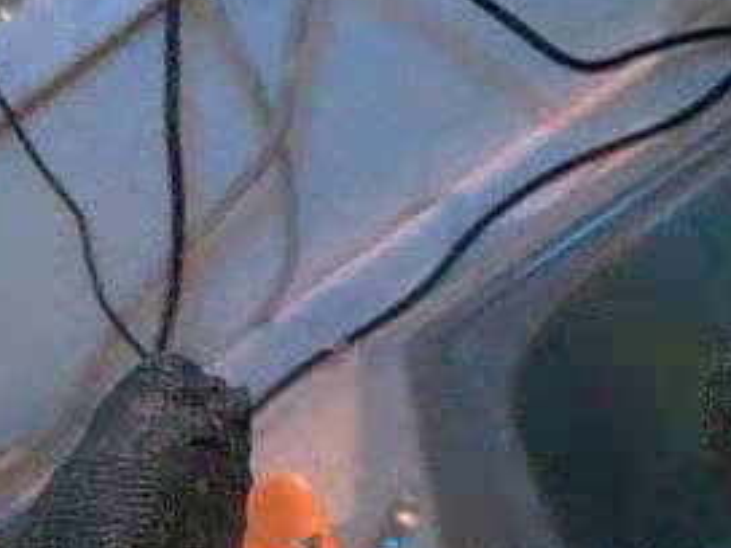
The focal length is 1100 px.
Estimate depth: pixel (x=267, y=114). Answer in centimetres. Digits only.

54.9

i need the depth for pixel (x=420, y=106)
Answer in centimetres. Digits only.

56.0

depth of pixel (x=318, y=388)
Answer in centimetres. Digits only.

55.5

How far does pixel (x=30, y=304) lie from the point of view of this shot? Answer in centimetres. Digits only.

56.5

Estimate depth: pixel (x=329, y=428). Answer in centimetres. Digits only.

49.9

What's the z-distance of pixel (x=407, y=25) from the camera? Answer in centimetres. Digits only.

54.4

